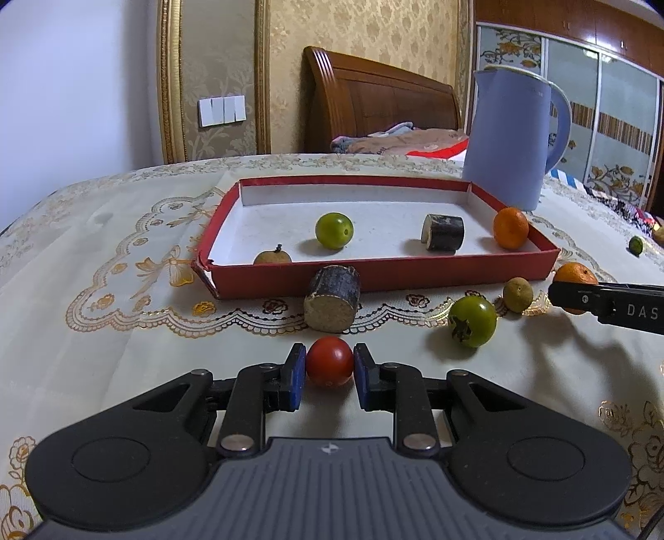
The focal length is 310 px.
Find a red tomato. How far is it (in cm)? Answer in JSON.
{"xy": [330, 362], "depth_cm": 13.9}
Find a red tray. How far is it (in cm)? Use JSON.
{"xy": [415, 276], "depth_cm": 23.0}
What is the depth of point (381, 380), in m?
0.105
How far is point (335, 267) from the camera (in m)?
0.207
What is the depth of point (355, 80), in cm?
123.6
